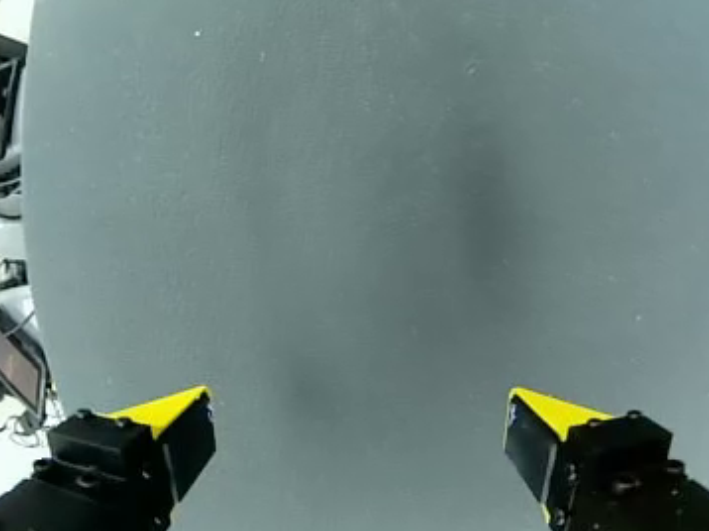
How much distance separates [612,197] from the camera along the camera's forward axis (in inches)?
6.91

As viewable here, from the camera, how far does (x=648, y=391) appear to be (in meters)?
0.183

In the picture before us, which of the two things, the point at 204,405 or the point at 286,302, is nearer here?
the point at 204,405

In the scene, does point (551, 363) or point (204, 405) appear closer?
point (204, 405)

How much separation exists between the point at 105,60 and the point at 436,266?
231 mm

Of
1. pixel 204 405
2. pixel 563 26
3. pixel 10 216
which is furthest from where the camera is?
pixel 10 216

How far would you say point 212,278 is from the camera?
20.5cm

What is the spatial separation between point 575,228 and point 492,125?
6.4 centimetres

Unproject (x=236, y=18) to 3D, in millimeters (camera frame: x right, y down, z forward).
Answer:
(-64, -132, 189)

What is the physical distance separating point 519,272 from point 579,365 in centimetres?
6.1

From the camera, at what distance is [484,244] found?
0.612 feet

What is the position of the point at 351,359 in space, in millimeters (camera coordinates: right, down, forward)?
(-1, 46, 200)

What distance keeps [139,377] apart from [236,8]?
0.717ft

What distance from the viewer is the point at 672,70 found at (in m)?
0.161

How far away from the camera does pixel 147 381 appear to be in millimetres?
219

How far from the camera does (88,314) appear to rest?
0.220 meters

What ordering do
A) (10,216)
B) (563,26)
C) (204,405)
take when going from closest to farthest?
(204,405) < (563,26) < (10,216)

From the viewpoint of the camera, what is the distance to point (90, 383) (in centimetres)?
22.6

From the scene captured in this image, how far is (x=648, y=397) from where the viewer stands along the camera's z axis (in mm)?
183

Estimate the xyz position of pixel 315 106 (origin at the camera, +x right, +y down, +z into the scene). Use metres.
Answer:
(-0.019, -0.076, 0.189)

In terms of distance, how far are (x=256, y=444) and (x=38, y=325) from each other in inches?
6.96

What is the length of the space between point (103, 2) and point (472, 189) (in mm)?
262

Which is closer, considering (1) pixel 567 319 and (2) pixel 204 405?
(2) pixel 204 405
